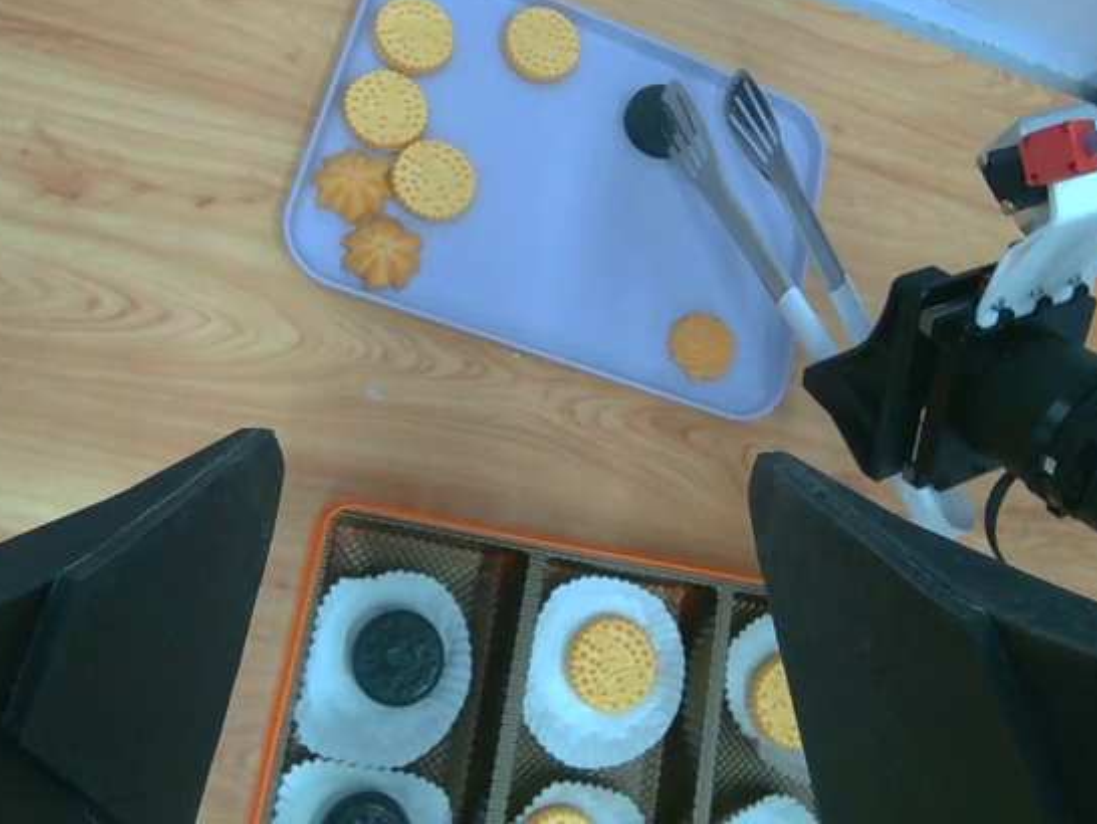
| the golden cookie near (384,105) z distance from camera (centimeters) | 48.8 |
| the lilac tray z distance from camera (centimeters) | 51.5 |
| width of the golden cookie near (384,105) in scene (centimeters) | 4.7 |
